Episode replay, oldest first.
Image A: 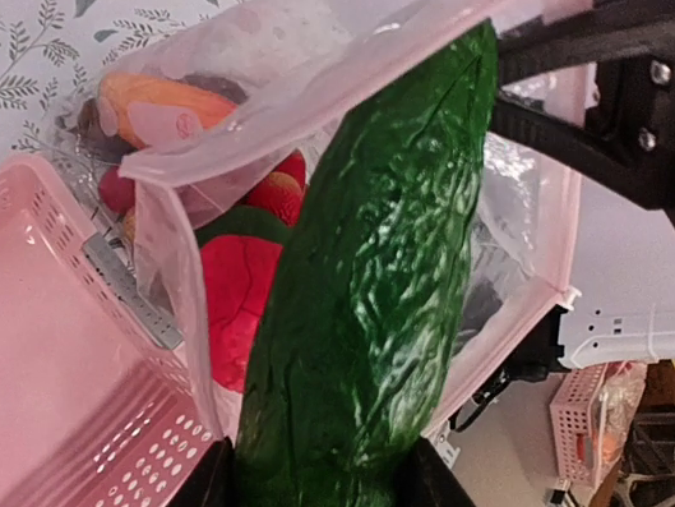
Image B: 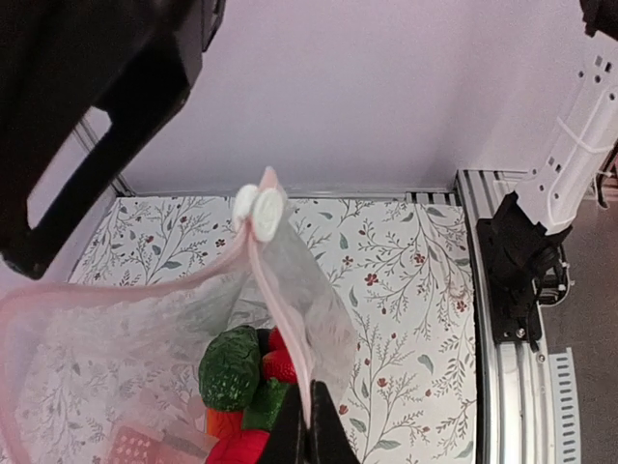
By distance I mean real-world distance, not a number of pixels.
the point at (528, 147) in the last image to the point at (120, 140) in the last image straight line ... 23.8 inches
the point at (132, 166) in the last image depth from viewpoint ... 25.3 inches
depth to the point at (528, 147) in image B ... 18.7 inches
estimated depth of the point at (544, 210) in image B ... 10.4 inches
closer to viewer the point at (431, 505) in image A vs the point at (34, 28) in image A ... the point at (431, 505) in image A
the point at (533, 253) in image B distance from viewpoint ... 11.2 inches
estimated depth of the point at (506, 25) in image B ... 13.0 inches
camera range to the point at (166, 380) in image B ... 13.9 inches
